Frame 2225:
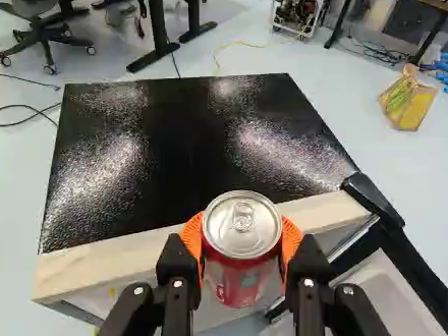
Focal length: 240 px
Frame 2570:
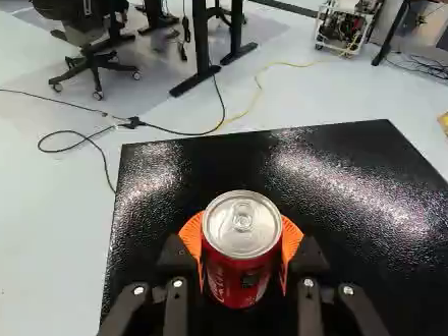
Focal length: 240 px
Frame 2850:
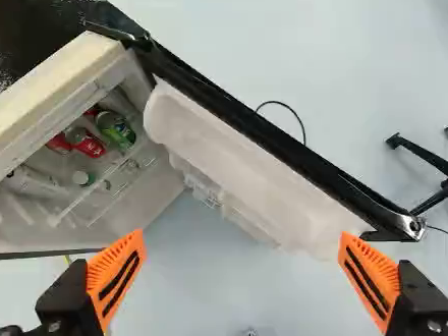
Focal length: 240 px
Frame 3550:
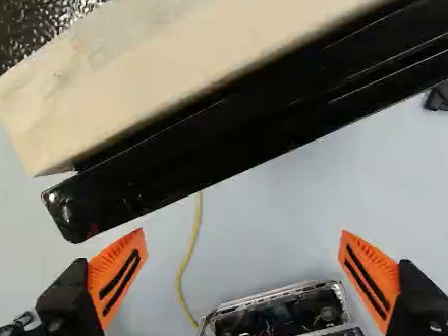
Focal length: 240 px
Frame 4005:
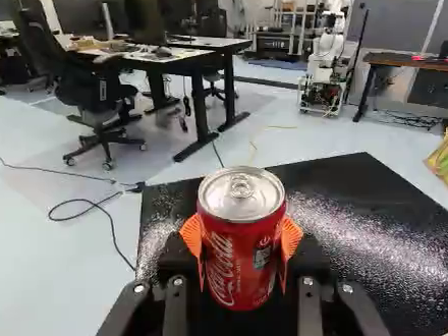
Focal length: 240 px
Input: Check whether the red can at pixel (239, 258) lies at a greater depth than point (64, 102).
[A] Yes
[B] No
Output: [B] No
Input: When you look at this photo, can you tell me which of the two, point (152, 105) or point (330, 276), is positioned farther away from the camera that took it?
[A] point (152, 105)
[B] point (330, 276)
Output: [A] point (152, 105)
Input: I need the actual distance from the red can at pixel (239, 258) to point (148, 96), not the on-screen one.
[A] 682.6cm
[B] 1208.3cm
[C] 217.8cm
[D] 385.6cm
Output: [D] 385.6cm
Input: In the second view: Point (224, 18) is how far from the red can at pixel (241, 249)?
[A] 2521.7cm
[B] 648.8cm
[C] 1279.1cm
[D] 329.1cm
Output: [D] 329.1cm
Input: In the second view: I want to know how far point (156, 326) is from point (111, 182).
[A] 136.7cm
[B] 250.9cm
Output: [A] 136.7cm
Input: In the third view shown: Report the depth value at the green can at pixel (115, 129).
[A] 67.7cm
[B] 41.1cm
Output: [A] 67.7cm
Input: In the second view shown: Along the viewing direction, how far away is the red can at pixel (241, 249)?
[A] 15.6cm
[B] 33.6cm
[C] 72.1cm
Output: [A] 15.6cm
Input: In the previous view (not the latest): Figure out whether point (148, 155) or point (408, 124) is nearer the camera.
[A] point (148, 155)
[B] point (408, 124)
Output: [A] point (148, 155)
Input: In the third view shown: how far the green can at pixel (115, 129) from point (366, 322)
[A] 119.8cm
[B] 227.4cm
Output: [A] 119.8cm
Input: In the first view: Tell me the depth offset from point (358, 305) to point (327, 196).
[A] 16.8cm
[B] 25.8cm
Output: [B] 25.8cm
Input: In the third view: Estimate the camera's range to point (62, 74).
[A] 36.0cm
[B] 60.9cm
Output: [A] 36.0cm
